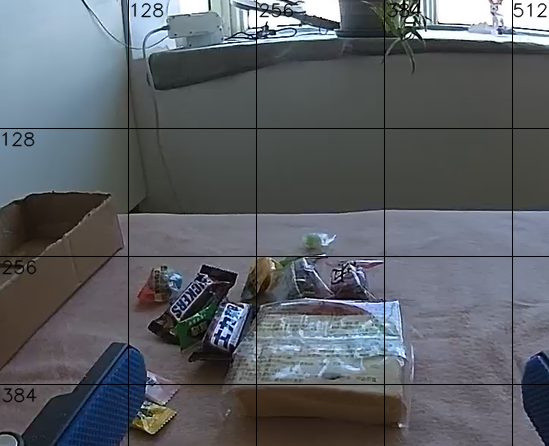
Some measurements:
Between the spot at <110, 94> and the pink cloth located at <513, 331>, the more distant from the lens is the spot at <110, 94>.
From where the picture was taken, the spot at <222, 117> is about 0.916 m away.
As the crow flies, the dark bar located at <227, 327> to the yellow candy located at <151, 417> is 0.093 m.
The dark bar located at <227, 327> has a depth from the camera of 0.338 m.
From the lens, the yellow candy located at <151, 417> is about 0.274 m away.
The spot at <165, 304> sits 0.406 m from the camera.
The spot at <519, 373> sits 0.269 m from the camera.
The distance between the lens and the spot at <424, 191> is 0.890 m.
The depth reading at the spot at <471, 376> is 0.275 m.
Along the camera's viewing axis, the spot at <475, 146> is 0.831 m out.
